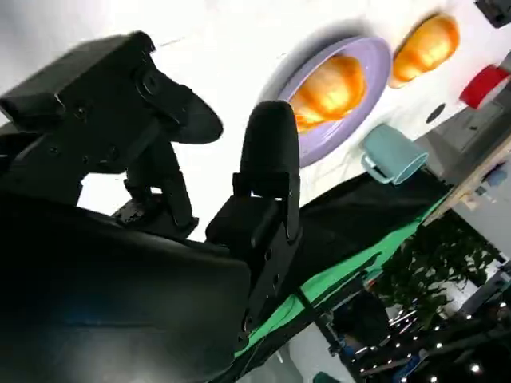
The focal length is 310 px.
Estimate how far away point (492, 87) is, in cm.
69.1
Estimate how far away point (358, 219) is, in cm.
104.8
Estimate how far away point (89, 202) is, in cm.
30.2
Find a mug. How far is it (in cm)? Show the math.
Pixel: (398, 157)
Edges: (374, 177), (404, 136)
Apparent size = √((404 − 374)² + (177 − 136)²) = 51 px
Physical size ≈ 9.0 cm
Depth = focal length × physical size / apparent size = 310 × 9.0 / 51 = 54.7 cm
